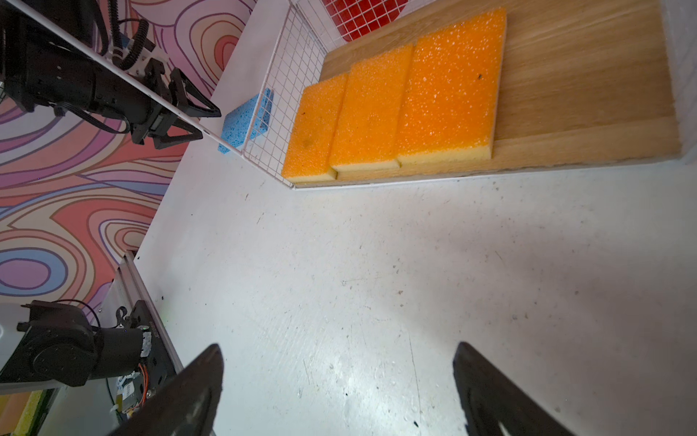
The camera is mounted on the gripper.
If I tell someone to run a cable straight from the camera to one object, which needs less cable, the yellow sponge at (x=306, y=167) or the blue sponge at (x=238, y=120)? the yellow sponge
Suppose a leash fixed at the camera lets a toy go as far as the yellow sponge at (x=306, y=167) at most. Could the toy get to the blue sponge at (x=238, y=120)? no
